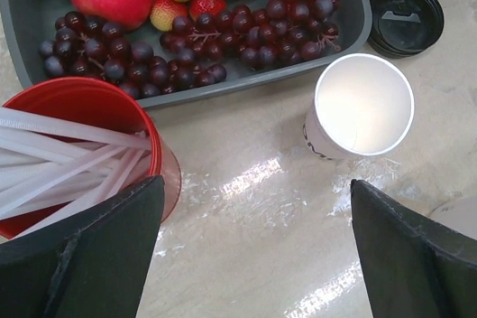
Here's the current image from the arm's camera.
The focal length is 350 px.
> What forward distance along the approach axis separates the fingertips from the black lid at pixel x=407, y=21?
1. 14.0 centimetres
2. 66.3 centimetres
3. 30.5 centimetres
3.
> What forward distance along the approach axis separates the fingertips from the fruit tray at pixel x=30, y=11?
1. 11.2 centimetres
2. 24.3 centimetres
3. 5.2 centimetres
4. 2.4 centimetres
2.
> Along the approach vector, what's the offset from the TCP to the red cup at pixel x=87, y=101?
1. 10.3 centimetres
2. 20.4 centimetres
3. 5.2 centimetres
1.
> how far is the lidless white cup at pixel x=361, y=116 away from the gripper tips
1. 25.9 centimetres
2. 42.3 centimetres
1.
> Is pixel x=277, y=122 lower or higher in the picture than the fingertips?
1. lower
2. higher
2.
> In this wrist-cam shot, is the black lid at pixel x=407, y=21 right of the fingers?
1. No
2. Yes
2.
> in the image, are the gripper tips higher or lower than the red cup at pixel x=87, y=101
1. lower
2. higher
1.
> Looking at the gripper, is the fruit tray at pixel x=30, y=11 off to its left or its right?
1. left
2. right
1.
